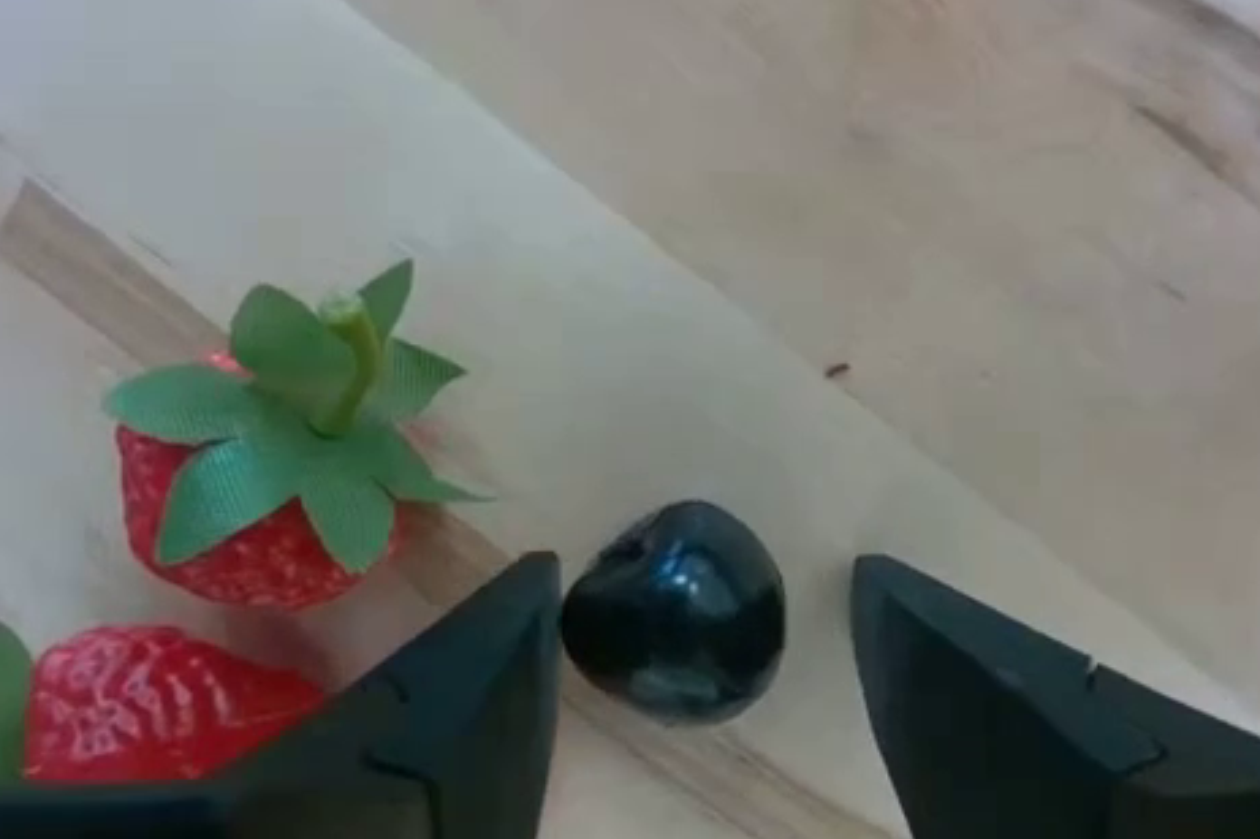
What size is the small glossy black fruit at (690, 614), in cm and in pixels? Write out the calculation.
Real size ≈ 2.4 cm
Opposite edges: (612, 693), (762, 543)
Size in the image = sqrt((762 - 612)^2 + (693 - 543)^2) = 212 px
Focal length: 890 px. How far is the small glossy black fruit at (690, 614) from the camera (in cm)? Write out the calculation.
Distance from the camera = focal length * real size / size in the image = 890 * 2.4 / 212 = 10.1 cm
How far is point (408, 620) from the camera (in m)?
0.120
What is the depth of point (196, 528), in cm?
8.4
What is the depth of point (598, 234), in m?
0.108
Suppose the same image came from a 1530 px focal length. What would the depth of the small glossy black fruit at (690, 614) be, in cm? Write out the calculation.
Distance from the camera = focal length * real size / size in the image = 1530 * 2.4 / 212 = 17.3 cm
